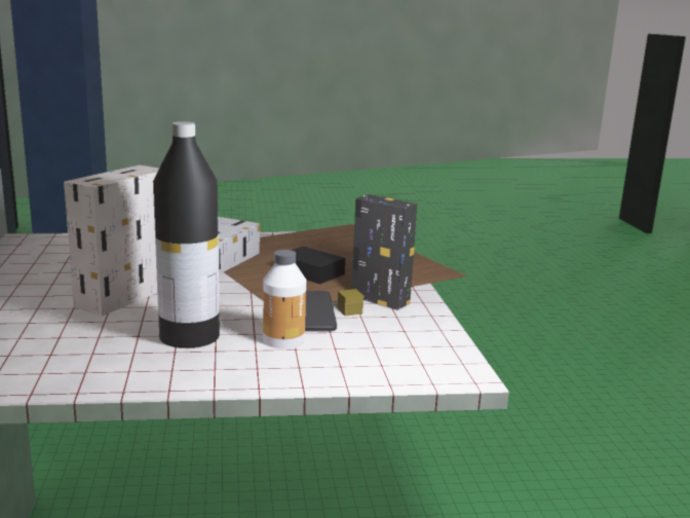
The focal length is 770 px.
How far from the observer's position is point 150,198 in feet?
3.987

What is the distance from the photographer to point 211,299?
1.072 m

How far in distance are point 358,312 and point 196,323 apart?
276 millimetres

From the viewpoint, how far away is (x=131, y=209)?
3.882ft

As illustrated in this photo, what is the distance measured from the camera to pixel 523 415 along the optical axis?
89.32 inches

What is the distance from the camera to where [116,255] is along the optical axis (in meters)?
1.173

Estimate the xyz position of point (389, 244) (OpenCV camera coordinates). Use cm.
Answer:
(7.0, -2.4, 121.8)

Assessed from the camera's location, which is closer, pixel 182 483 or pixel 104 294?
pixel 104 294

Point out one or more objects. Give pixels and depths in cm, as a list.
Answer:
- box (112, 238): 115.8 cm
- bottle (186, 244): 102.6 cm

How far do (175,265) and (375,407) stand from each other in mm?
330

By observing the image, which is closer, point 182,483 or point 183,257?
point 183,257

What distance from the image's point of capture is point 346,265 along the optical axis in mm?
1441

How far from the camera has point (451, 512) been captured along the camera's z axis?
5.970 feet

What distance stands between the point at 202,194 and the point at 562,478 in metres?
1.371

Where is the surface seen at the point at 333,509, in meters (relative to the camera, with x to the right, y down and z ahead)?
(-0.028, 0.589, 1.806)

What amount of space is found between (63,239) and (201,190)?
0.646 meters

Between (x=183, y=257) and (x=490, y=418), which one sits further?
(x=490, y=418)

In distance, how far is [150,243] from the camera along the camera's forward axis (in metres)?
1.235
